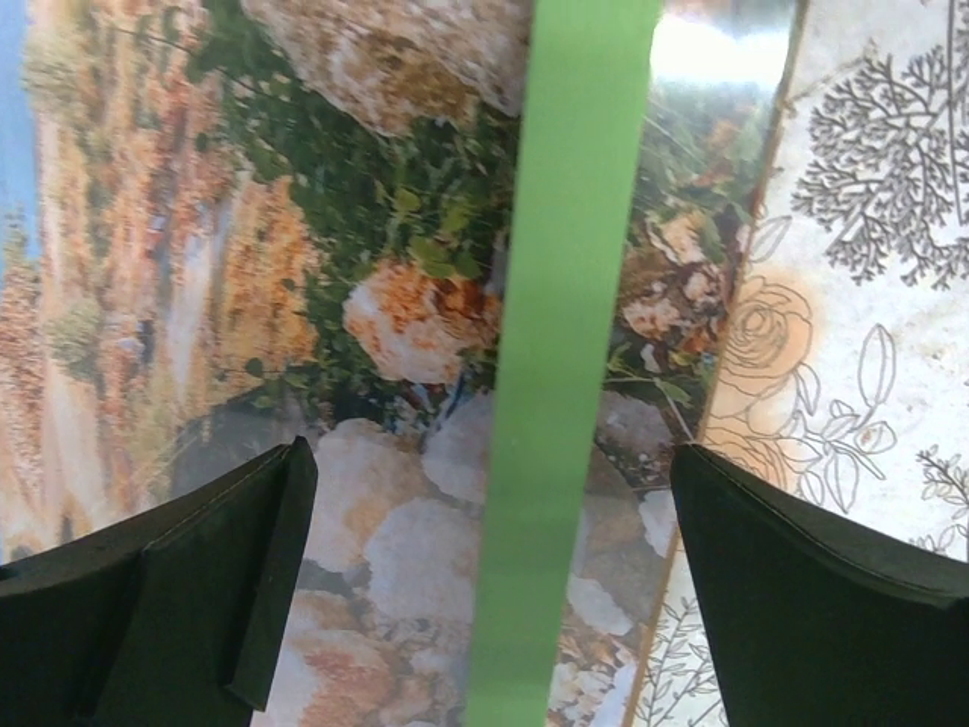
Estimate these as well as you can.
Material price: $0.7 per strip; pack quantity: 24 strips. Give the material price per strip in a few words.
$0.7 per strip
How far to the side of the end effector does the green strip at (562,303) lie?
right by 14 millimetres
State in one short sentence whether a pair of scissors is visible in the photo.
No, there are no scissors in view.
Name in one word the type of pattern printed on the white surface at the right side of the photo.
Floral
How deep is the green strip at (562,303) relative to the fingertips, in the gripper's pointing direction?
about 10 millimetres
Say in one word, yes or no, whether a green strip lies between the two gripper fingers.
Yes
